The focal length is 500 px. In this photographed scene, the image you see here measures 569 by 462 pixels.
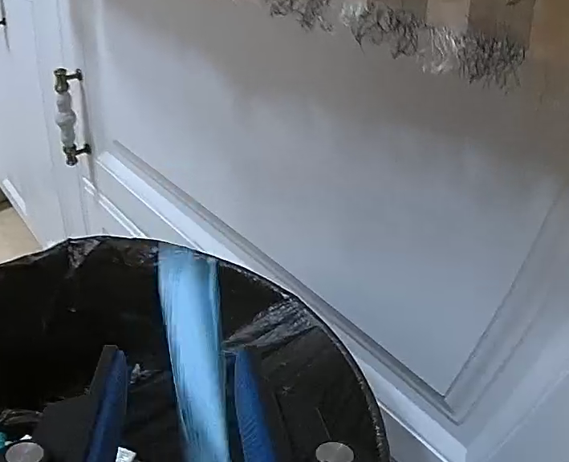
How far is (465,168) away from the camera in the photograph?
223 millimetres

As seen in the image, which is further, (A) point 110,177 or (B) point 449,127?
(A) point 110,177

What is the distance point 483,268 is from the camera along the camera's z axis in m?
0.237

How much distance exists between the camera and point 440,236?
0.249 meters

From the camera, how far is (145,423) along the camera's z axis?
0.290 m

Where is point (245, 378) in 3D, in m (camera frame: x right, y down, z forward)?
(-0.008, 0.033, 0.108)

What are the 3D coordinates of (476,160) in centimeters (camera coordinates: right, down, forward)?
(9.1, -3.2, 21.8)

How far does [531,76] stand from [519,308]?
0.408 feet

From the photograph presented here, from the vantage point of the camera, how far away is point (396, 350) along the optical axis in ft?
0.997

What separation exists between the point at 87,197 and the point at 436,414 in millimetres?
488

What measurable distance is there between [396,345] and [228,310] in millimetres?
108

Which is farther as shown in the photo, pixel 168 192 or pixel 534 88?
pixel 168 192

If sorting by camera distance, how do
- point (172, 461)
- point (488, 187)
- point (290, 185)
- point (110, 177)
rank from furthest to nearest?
point (110, 177), point (290, 185), point (172, 461), point (488, 187)

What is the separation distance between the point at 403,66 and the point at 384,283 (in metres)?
0.127

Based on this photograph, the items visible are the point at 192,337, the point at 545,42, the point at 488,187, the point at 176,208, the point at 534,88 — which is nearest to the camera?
the point at 192,337

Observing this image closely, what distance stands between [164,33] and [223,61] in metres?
0.071

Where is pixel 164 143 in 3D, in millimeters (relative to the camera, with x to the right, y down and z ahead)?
(-101, -75, 409)

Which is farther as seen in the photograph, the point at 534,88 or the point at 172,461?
the point at 172,461

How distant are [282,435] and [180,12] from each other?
31.3 cm

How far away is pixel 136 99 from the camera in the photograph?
0.414 metres

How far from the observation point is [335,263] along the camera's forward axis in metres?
0.315

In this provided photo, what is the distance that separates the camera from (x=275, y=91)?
29.2 centimetres

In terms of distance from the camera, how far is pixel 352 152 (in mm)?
270
